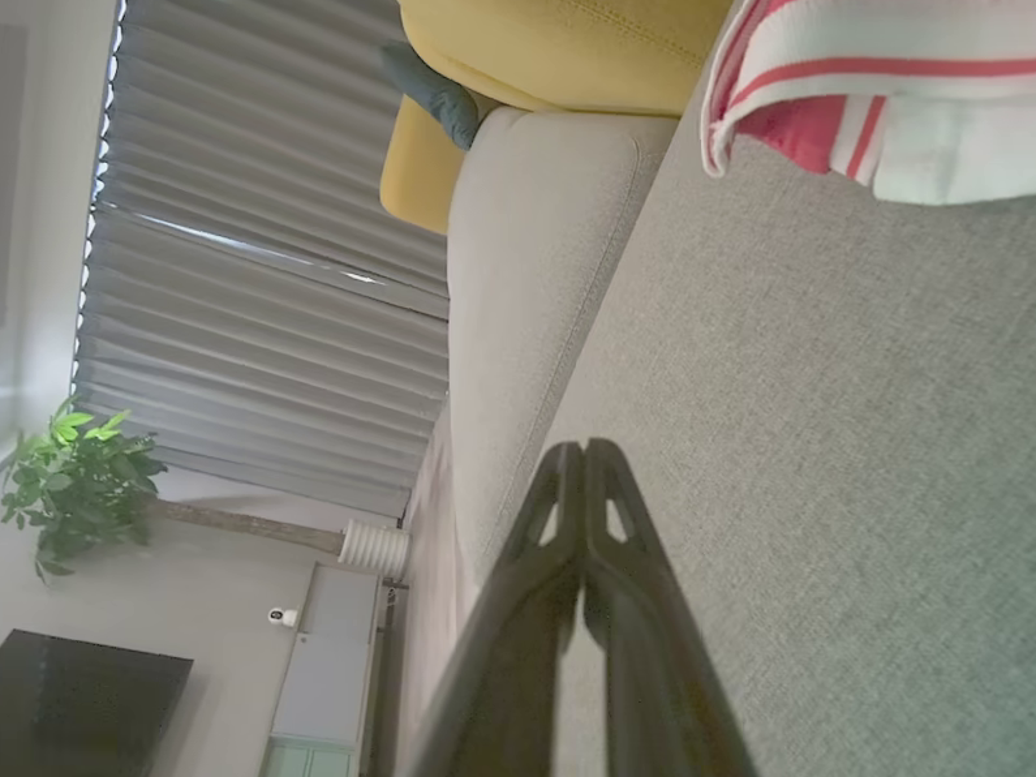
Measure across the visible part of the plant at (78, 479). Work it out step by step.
Actual size ≈ 68.1 cm
Edge pixels: (53, 416), (103, 542)
Size in pixels = sqrt((103 - 53)^2 + (542 - 416)^2) = 136 px
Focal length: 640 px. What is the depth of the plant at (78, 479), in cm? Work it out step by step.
Distance from the camera = focal length * actual size / size in pixels = 640 * 68.1 / 136 = 320.5 cm
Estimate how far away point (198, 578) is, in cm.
327.2
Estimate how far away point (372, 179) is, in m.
3.498
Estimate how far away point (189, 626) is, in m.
3.007
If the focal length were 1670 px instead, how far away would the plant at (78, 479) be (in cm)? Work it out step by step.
Distance from the camera = focal length * actual size / size in pixels = 1670 * 68.1 / 136 = 836.2 cm
